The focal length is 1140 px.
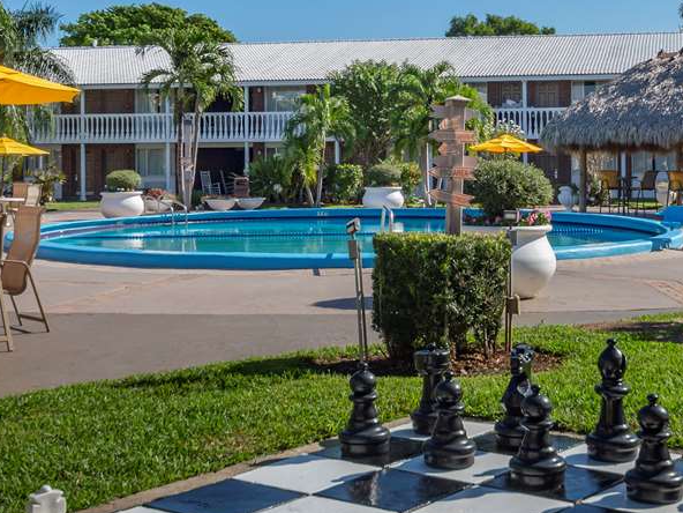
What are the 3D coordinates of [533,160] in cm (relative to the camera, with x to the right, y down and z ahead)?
(762, -381, 4439)

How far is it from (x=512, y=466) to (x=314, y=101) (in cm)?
2969

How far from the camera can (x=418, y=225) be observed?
2692 centimetres

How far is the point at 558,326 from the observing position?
9.97 metres

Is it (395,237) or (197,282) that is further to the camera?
(197,282)

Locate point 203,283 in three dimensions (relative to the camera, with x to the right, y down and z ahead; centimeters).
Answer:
(-171, 33, 1445)

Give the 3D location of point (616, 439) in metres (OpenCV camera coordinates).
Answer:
(1.22, 0.81, 4.99)

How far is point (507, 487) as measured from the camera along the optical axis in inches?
182

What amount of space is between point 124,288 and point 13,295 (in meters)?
3.85

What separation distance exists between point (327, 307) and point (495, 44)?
3695 cm

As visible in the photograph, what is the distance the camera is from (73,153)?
47134 millimetres

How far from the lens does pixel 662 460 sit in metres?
4.39

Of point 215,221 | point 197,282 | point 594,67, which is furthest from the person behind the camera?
point 594,67

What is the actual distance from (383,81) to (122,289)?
23.3 metres

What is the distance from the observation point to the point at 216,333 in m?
10.1

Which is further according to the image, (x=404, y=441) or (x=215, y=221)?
(x=215, y=221)

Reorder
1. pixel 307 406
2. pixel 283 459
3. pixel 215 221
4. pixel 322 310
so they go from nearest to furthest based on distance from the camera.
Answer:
pixel 283 459 < pixel 307 406 < pixel 322 310 < pixel 215 221

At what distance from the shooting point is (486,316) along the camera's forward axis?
26.0ft

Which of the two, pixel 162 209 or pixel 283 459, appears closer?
pixel 283 459

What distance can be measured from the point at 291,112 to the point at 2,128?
38.6 feet

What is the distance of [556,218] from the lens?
27.7m

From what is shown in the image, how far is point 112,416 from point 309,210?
23349 mm

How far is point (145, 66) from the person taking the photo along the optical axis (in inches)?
1834
